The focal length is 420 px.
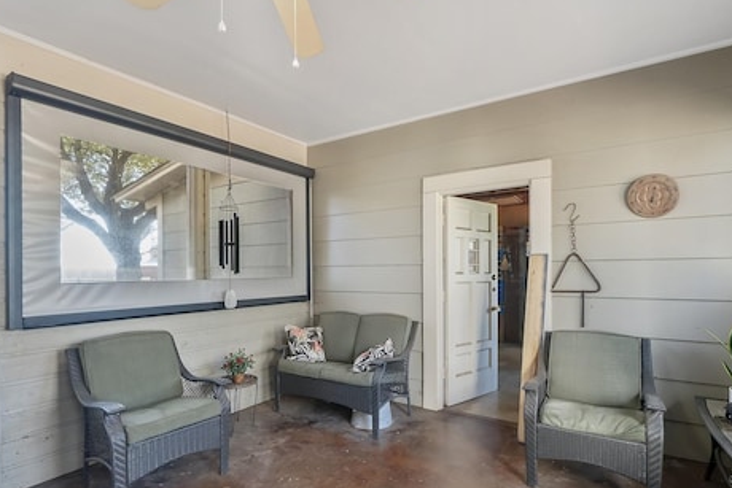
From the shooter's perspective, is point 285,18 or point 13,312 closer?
point 285,18

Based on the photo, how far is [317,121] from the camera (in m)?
4.06

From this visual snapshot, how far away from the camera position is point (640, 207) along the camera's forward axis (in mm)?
2801

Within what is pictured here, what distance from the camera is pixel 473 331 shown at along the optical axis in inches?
159

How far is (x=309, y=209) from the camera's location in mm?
4607

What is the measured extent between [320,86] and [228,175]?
1.15 metres

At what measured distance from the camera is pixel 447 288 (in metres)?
3.78

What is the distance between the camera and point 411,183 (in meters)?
3.97

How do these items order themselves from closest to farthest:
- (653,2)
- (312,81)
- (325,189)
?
(653,2)
(312,81)
(325,189)

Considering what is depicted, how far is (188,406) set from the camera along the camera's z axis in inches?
102

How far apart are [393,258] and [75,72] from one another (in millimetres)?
2738

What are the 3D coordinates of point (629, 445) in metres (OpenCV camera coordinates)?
(1.41, 1.08, 2.09)

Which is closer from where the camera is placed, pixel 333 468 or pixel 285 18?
pixel 285 18

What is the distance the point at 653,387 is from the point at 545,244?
1210 millimetres

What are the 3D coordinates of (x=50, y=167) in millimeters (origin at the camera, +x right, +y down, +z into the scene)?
(-1910, -451, 2681)

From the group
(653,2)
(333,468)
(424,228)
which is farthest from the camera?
(424,228)

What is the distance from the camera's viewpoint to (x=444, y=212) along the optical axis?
3827 millimetres

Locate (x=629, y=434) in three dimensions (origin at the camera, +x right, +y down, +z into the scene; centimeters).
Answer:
(143, 104, 213)

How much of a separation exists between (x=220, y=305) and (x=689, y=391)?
11.7 ft

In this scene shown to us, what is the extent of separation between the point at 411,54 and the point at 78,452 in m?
3.38

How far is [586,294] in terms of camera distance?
118 inches

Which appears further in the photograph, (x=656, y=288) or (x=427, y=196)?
(x=427, y=196)

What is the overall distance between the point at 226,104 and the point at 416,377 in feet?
9.64
